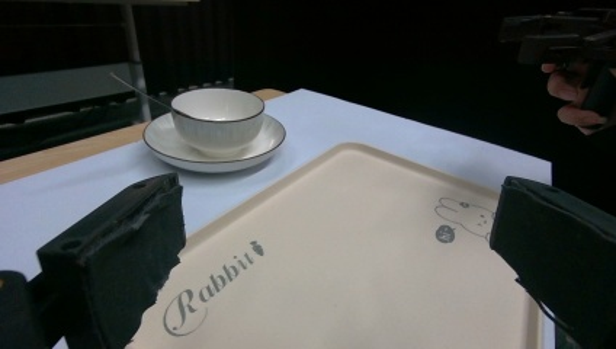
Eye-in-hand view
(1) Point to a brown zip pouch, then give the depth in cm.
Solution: I don't see any brown zip pouch in this image.
(2) Locate the tray and estimate the distance from the camera (cm).
Solution: (349, 240), 30.6 centimetres
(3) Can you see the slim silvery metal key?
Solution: no
